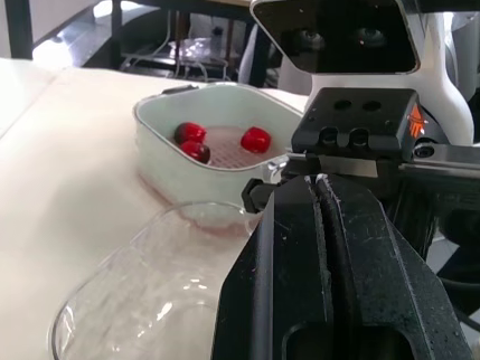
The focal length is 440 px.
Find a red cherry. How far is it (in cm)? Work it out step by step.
Location: (256, 140)
Edges: (243, 136), (269, 144)
Size in pixels = √((269 − 243)² + (144 − 136)²) = 27 px
True size ≈ 3.0 cm
Depth = focal length × true size ÷ size in pixels = 440 × 3.0 ÷ 27 = 48.9 cm
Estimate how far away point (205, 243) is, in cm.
36.8
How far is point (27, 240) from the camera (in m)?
0.342
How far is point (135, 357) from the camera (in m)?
0.275
